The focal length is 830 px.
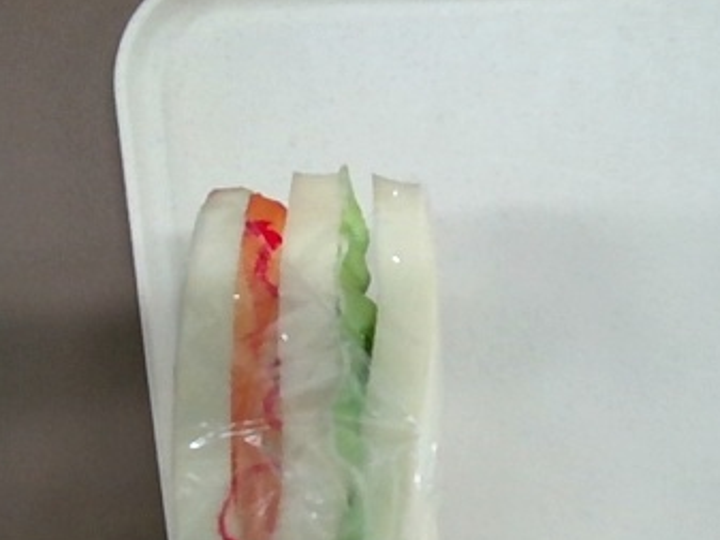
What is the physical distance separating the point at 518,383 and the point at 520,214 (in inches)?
2.17

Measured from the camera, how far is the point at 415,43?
0.872 ft

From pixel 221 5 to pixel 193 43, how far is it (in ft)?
0.05

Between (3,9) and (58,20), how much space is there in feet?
0.05

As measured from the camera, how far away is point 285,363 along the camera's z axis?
14.7 centimetres

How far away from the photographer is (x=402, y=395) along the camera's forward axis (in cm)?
15.3

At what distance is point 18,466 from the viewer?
274 mm

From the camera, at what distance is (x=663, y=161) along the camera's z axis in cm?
26.7

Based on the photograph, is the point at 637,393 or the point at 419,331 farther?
the point at 637,393

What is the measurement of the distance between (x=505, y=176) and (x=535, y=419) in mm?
81

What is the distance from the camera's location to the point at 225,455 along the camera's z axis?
142mm

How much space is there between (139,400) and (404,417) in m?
0.14

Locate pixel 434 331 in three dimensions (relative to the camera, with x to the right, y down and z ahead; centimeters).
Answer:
(1.5, 1.2, 16.0)

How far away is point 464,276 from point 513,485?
7.3 cm

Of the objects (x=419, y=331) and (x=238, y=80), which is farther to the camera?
(x=238, y=80)

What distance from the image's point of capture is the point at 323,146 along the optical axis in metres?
0.27

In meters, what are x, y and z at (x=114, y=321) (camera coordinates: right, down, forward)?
(-0.078, 0.017, 0.271)

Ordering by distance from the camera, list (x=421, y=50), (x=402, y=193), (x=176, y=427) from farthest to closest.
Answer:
(x=421, y=50), (x=402, y=193), (x=176, y=427)

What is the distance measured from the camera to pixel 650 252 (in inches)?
10.56

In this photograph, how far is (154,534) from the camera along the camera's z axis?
27.5 centimetres

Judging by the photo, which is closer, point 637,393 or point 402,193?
point 402,193

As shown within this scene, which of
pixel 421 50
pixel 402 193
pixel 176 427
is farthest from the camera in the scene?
pixel 421 50

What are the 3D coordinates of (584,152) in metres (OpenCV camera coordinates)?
(0.072, -0.037, 0.267)
